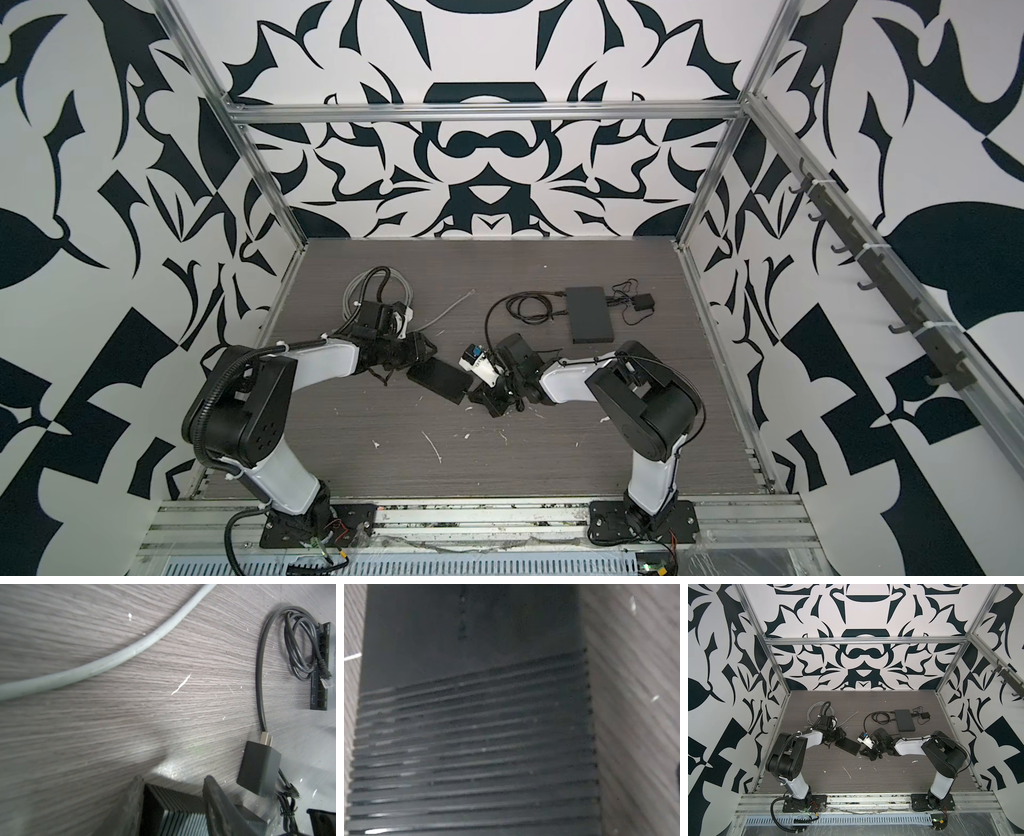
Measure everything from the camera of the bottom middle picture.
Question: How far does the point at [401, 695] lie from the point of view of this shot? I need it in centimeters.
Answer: 10.7 cm

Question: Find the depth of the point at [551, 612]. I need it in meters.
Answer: 0.103 m

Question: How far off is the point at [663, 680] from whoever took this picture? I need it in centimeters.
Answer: 10.9 cm

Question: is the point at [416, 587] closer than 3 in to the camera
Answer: no

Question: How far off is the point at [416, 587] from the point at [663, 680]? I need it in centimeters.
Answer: 8.3 cm

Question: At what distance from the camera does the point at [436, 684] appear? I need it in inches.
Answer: 4.2 in

